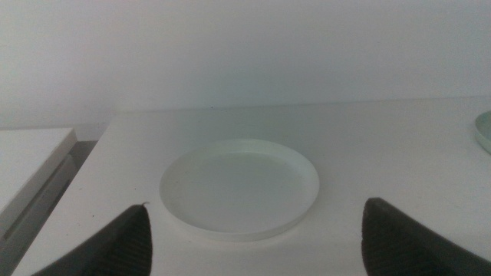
[request] how far the white bowl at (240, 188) from gripper fingers
[reply] 0.308m
